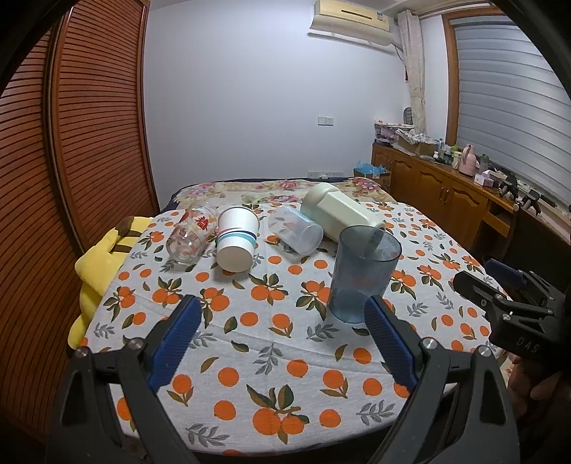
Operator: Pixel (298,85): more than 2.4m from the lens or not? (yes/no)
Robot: No.
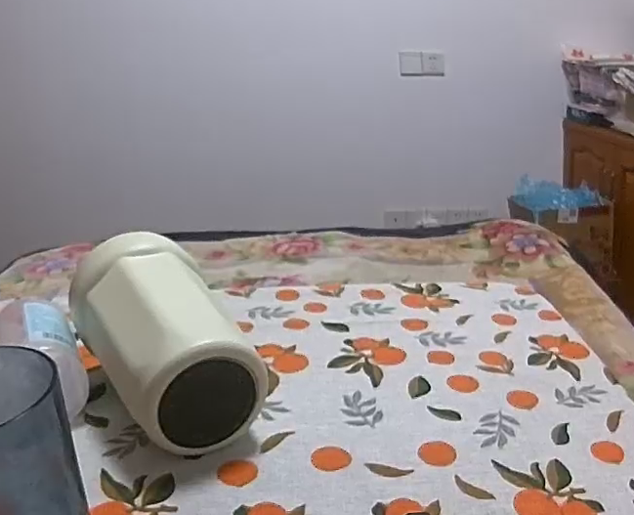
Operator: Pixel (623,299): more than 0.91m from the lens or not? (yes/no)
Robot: Yes.
